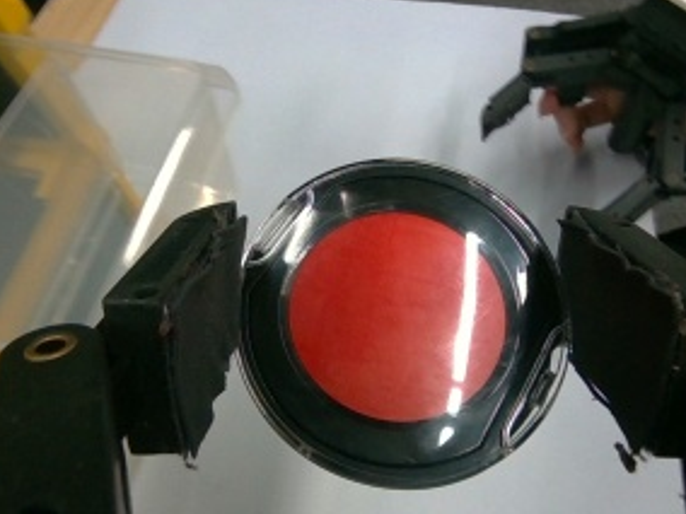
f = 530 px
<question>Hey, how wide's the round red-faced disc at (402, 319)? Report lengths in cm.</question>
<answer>Looks like 3.4cm.</answer>
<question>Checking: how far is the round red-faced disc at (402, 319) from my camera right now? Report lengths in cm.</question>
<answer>Looks like 8.4cm.</answer>
